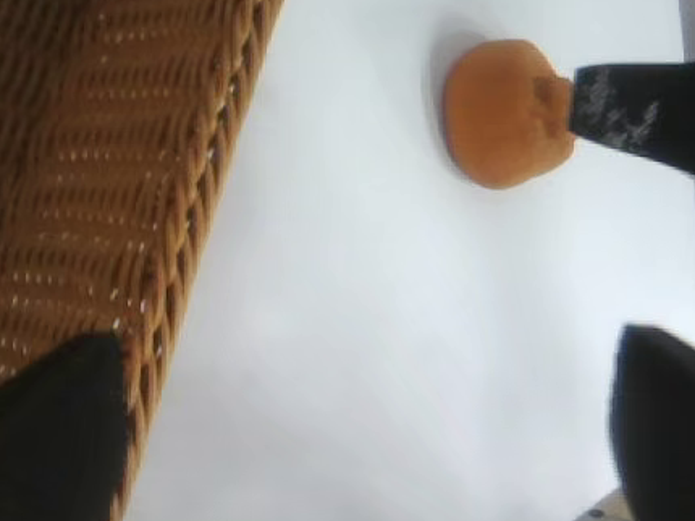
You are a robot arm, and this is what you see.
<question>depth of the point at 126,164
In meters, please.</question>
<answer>Approx. 0.273 meters.</answer>
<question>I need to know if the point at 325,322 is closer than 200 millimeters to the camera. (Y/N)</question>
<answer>N.</answer>
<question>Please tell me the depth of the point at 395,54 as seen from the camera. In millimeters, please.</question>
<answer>Approx. 447 millimeters.</answer>
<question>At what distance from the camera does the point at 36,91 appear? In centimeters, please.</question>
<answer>Approx. 29.9 centimeters.</answer>
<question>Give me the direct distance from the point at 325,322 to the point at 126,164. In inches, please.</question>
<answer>Approx. 6.8 inches.</answer>
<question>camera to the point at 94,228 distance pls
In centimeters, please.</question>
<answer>Approx. 27.2 centimeters.</answer>
